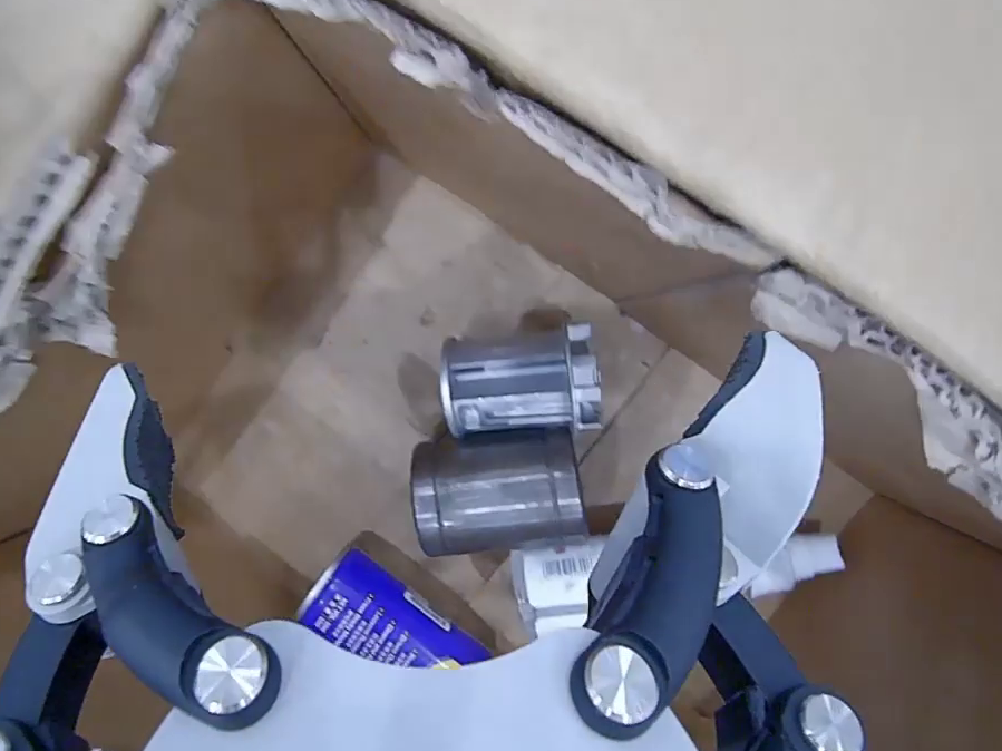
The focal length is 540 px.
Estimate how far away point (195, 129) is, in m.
0.157
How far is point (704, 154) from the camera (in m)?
0.103
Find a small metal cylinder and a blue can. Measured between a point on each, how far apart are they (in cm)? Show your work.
Small metal cylinder: pixel (483, 491), depth ≈ 22.0 cm
Blue can: pixel (359, 606), depth ≈ 22.9 cm
Gap across the image ≈ 7.3 cm
Depth gap = 22.9 - 22.0 = 0.9 cm
Total distance = √(gap across the image² + depth gap²) = √(7.3² + 0.9²) = 7.4 cm
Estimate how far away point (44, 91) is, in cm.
13.0
